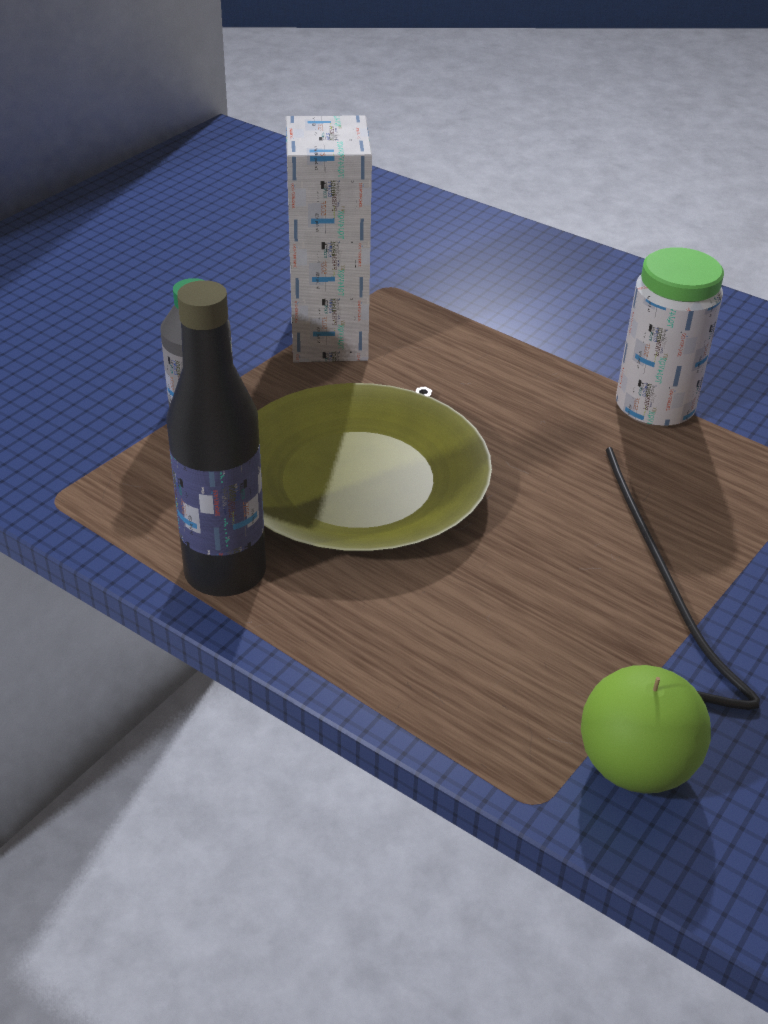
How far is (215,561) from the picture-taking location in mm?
859

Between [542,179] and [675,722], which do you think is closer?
[675,722]

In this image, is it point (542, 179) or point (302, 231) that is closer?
point (302, 231)

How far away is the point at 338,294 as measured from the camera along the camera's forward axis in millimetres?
1062

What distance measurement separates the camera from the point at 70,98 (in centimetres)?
130.0

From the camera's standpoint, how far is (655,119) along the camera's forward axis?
3.679m

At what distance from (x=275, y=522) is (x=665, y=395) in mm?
345

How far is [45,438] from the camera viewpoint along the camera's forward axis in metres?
1.014

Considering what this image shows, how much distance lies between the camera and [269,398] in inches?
41.87

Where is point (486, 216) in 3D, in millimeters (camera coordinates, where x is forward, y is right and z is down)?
(1322, 110, -317)

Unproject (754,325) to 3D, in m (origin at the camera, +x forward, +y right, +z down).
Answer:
(1.171, 0.351, -0.177)

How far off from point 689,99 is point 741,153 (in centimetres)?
38.3

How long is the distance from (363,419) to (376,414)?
0.012 metres

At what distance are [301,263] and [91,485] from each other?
25.7 cm

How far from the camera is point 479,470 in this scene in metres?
0.966

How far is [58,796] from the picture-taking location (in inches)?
71.32

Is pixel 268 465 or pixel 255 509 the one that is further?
pixel 268 465
